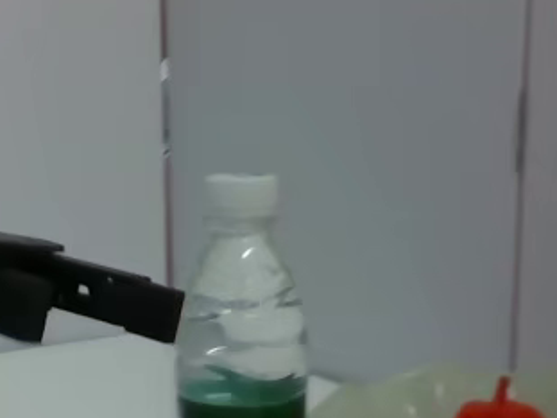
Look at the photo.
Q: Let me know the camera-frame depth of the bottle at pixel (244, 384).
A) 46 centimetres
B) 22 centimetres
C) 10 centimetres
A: A
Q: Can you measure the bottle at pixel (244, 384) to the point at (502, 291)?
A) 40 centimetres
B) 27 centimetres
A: B
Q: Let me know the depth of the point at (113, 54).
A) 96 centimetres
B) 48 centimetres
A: A
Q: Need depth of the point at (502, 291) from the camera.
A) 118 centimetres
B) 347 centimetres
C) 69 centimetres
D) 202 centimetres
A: C
